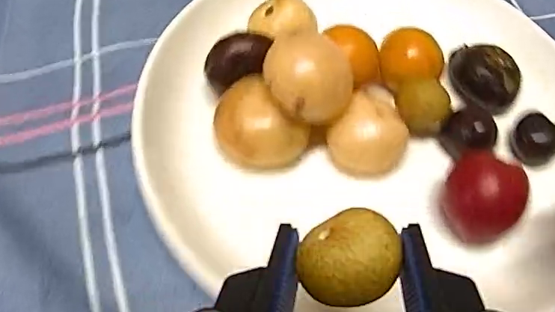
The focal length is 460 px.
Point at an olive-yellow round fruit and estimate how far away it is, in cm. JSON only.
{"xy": [257, 135], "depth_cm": 20.2}
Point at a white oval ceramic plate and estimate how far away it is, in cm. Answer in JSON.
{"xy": [216, 212], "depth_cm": 19.7}
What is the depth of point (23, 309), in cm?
15.2
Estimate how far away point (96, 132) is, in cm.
22.1
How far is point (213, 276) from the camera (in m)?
0.16
